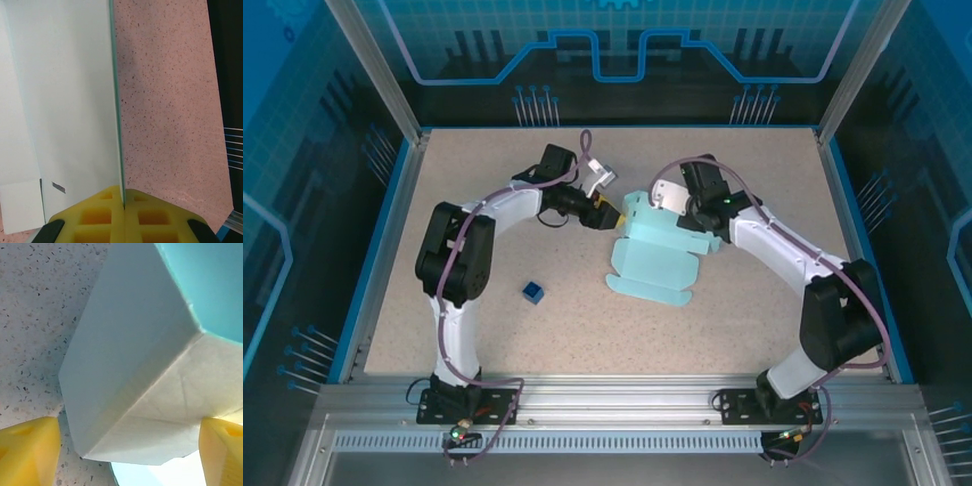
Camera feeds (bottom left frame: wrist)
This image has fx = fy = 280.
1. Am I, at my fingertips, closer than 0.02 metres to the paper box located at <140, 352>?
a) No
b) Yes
a
